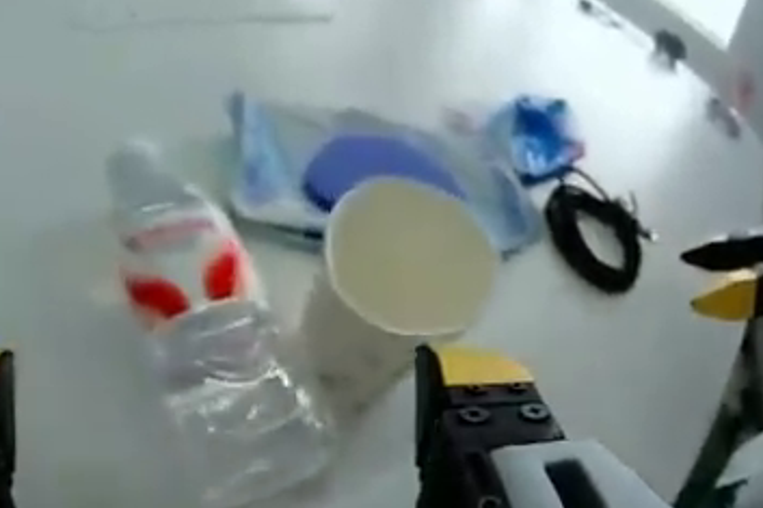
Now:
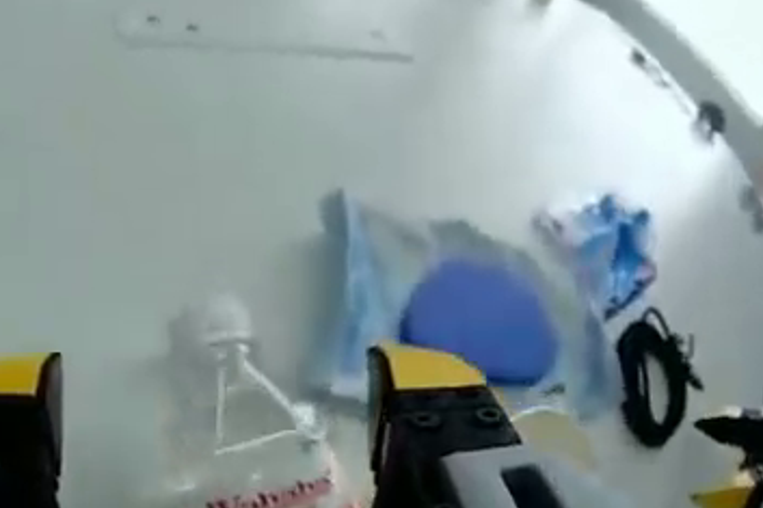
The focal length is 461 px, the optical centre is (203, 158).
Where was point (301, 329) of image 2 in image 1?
[220, 189]
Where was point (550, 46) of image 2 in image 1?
[478, 0]
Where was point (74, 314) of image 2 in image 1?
[47, 191]
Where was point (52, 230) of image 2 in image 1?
[31, 146]
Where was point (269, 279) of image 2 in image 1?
[193, 160]
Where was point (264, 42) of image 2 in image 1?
[194, 20]
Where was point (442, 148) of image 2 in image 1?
[349, 74]
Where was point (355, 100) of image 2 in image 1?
[270, 49]
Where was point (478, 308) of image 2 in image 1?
[376, 168]
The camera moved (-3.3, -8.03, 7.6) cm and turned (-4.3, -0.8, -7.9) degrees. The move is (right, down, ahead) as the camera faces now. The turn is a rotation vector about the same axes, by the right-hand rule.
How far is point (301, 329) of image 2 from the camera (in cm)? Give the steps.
Same point in image 1: (220, 189)
Lens distortion: too large to triangulate
Estimated depth ≈ 20.1 cm
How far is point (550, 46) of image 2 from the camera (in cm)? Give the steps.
Same point in image 1: (478, 0)
Lens distortion: too large to triangulate
Estimated depth ≈ 60.6 cm
